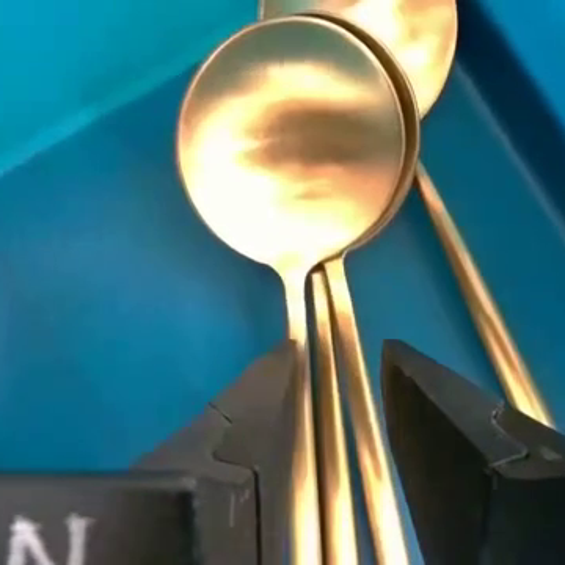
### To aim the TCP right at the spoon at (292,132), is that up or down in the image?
up

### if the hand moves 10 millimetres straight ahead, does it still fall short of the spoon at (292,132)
yes

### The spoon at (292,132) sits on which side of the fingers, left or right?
left

